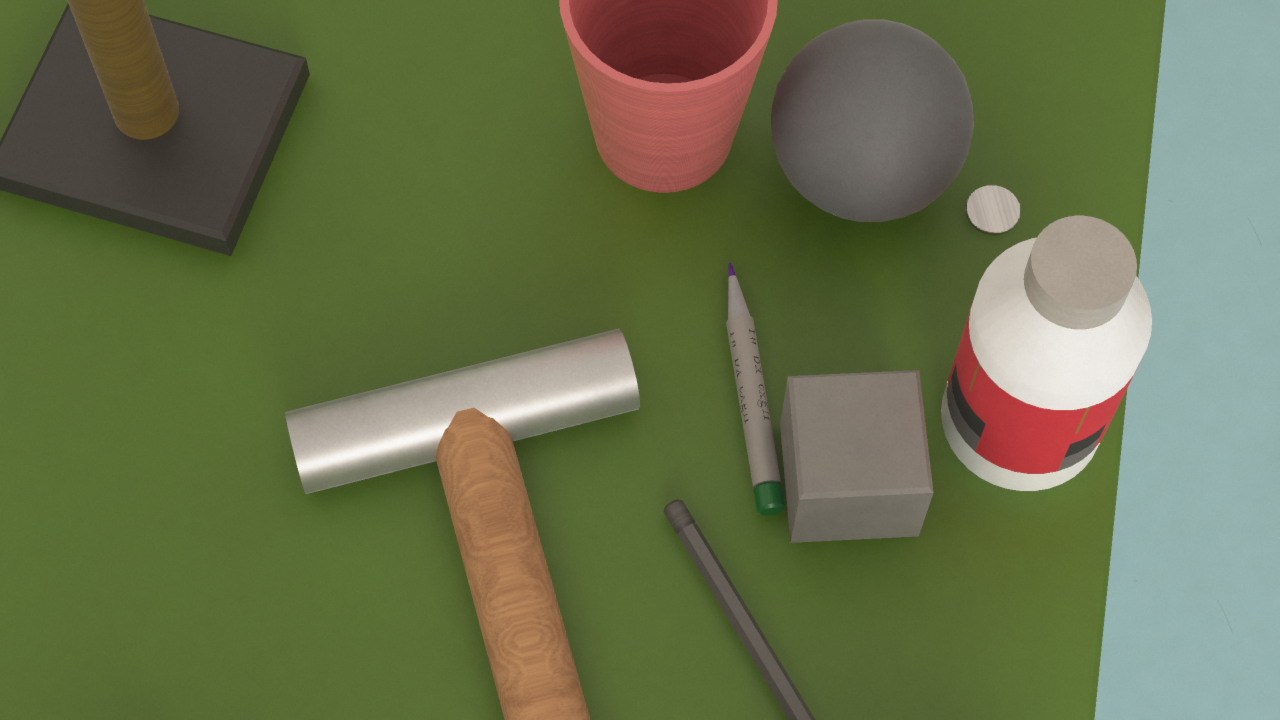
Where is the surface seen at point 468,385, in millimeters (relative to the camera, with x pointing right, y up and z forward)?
(-54, -8, 725)

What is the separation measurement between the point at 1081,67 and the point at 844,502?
0.667ft

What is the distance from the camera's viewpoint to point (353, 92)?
80.0cm

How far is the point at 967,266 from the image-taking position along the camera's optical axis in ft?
2.538

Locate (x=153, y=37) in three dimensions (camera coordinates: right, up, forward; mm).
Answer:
(-156, 103, 736)

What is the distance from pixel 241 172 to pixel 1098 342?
0.293 m

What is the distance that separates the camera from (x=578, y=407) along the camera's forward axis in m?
0.729

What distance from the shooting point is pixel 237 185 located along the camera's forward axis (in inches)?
30.20

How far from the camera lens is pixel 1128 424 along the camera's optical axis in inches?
59.26

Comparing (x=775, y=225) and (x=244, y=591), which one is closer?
(x=244, y=591)

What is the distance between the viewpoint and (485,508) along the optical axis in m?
0.709

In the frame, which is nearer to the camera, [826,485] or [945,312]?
[826,485]

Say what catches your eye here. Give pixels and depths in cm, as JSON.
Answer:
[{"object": "cup", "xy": [666, 48], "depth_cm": 78.8}, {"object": "coin", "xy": [993, 210], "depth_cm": 78.0}]

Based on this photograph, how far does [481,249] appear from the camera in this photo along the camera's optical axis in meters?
0.775

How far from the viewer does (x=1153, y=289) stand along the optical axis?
1546 mm

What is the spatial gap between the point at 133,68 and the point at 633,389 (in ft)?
0.625

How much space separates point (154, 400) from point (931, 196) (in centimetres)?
26.2
